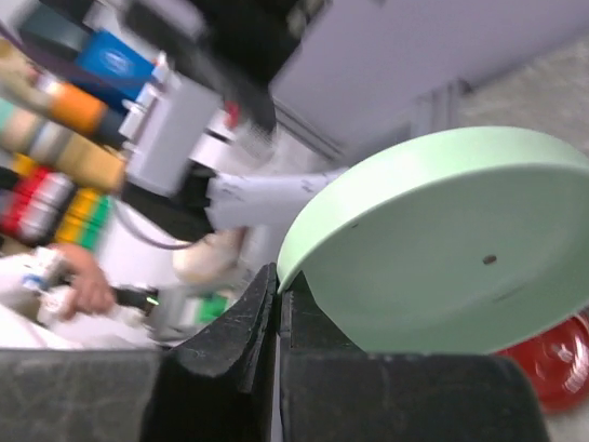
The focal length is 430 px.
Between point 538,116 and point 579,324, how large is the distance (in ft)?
0.96

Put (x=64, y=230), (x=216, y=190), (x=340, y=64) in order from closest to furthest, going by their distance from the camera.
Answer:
(x=216, y=190) → (x=340, y=64) → (x=64, y=230)

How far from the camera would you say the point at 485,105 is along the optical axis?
0.65 meters

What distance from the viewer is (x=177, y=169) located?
1.589 feet

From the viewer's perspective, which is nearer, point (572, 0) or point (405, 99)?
point (572, 0)

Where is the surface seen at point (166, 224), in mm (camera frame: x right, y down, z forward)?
(-167, 4, 556)

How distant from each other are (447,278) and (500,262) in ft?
0.07

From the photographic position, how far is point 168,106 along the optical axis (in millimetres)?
424

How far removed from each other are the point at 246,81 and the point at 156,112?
230 millimetres

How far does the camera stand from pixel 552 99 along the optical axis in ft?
1.82

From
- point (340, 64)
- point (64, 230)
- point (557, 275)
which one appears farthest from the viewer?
point (64, 230)

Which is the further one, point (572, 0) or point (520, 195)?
point (572, 0)

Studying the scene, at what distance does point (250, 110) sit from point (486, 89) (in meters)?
0.56

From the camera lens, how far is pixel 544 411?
1.313 feet

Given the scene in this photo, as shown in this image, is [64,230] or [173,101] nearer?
[173,101]

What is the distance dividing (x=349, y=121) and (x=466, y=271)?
73.0 cm

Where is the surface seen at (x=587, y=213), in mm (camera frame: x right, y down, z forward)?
(93, -2, 132)

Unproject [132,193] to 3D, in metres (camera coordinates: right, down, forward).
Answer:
(-0.197, -0.033, 0.518)

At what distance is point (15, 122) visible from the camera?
2.25 metres

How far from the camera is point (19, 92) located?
2257 millimetres

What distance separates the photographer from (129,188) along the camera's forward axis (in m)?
0.51

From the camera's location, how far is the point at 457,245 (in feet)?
0.52

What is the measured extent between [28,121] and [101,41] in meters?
0.67
